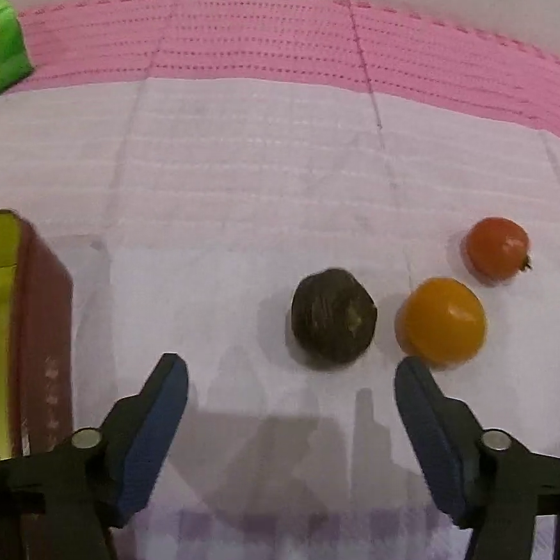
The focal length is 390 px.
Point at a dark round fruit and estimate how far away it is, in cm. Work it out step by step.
Position in the image: (333, 318)
Edge pixels: (299, 282), (364, 352)
Span in pixels = √((364 − 299)² + (352 − 282)²) = 96 px
Real span ≈ 3.8 cm
Depth = focal length × real span / span in pixels = 390 × 3.8 / 96 = 15.4 cm
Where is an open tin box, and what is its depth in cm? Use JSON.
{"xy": [32, 272], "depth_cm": 12.5}
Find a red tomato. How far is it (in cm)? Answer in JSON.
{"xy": [498, 248], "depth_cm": 17.3}
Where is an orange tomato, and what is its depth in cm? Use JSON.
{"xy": [443, 320], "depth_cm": 14.8}
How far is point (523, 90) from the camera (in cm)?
28.4
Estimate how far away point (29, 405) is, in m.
0.104
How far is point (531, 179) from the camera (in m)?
0.231
